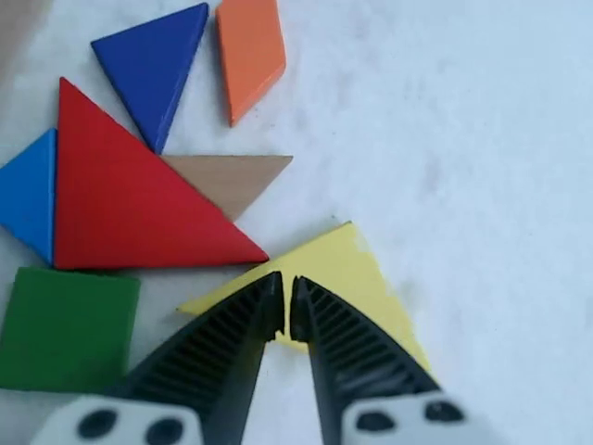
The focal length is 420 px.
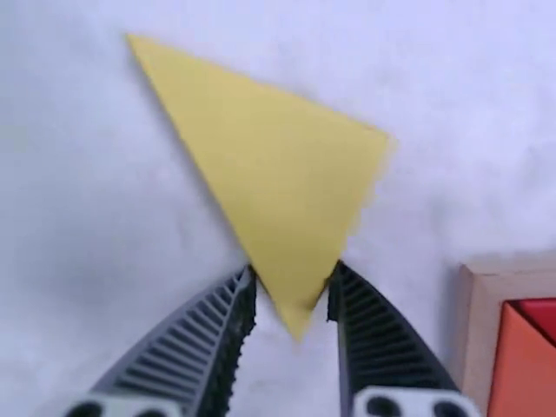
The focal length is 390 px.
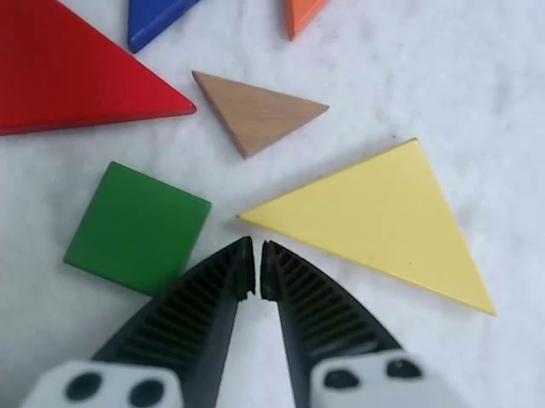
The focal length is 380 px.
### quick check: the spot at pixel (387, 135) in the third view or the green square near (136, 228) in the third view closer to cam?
the green square near (136, 228) in the third view

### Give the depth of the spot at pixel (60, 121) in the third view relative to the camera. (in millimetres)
125 mm

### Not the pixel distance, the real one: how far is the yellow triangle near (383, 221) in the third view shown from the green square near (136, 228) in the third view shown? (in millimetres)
83 mm

